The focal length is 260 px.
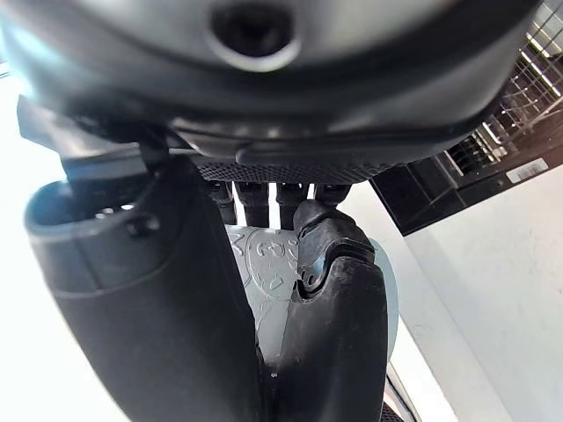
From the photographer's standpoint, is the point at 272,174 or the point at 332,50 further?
the point at 272,174

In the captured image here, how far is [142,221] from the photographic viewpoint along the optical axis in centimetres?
5.0

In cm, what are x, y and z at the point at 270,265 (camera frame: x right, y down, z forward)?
(-0.4, 1.9, 11.0)

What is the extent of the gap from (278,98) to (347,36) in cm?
1.5

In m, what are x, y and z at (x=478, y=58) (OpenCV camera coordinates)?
(0.036, -0.029, 0.048)

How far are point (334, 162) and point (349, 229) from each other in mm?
24

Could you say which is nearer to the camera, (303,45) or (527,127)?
(303,45)

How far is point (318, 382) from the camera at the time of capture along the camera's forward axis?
2.72 inches

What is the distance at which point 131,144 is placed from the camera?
0.054m

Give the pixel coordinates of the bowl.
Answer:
(256, 289)

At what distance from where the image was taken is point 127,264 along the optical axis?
5.0 cm

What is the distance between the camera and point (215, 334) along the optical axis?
6.3cm

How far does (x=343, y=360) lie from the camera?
67 millimetres

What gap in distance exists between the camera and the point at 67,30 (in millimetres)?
40

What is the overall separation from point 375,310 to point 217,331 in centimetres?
4.0

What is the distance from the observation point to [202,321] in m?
0.060

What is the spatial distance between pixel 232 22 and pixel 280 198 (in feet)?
0.289
